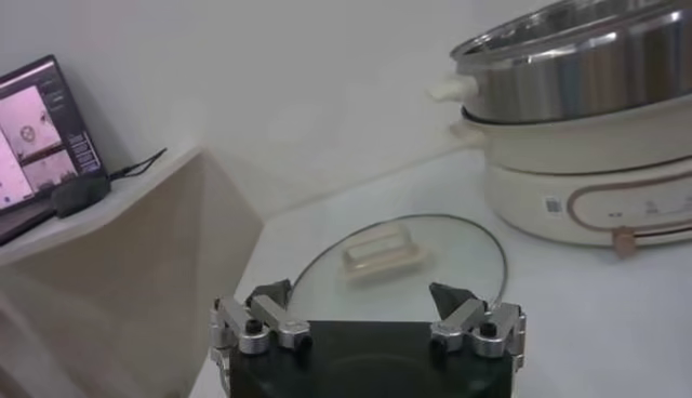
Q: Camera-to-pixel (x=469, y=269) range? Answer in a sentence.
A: It's roughly 0.410 m from the lens.
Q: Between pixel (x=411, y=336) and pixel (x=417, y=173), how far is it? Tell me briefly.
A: Best guess: 0.574 m.
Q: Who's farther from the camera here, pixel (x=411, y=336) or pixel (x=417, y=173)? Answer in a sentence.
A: It's pixel (x=417, y=173).
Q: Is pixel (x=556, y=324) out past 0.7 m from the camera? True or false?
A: False.
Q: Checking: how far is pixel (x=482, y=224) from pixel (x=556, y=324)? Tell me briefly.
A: roughly 0.184 m
